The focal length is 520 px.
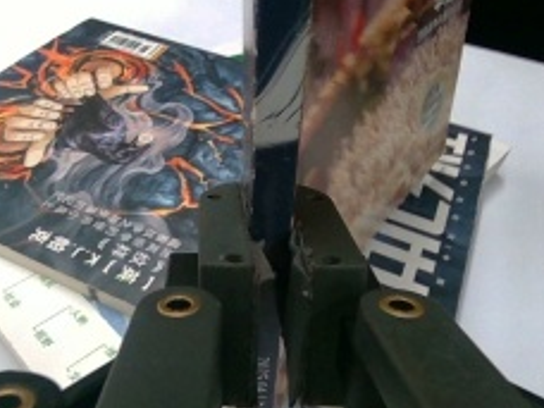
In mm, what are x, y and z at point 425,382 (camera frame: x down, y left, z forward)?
(21, -18, 61)

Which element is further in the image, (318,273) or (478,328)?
(478,328)

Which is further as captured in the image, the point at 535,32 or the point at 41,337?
the point at 535,32

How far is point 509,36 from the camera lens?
3.902 ft

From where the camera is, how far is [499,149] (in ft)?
0.970

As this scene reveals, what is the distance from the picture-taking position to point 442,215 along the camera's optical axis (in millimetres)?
241

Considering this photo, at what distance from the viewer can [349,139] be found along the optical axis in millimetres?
166

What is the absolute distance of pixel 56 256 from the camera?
197mm

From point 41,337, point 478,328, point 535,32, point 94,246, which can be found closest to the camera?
point 41,337

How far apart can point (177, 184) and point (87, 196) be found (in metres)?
0.041

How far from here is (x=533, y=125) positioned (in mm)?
354

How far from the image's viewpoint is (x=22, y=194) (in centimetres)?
21.8

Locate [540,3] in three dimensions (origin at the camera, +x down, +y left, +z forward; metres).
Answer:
(-0.405, -0.541, 1.124)

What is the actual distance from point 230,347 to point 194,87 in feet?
0.757

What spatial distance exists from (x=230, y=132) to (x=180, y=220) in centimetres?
6.7

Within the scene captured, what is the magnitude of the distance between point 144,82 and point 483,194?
0.199 m

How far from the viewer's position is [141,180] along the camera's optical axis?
0.768 ft

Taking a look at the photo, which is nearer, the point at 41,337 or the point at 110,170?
the point at 41,337

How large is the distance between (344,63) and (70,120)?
0.550 feet

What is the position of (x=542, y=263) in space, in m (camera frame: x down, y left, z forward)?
(0.030, -0.132, 0.263)

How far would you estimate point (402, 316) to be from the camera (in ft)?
0.250

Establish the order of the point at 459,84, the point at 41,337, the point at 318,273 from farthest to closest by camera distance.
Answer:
the point at 459,84 → the point at 41,337 → the point at 318,273

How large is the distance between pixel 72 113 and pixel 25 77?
0.046 metres
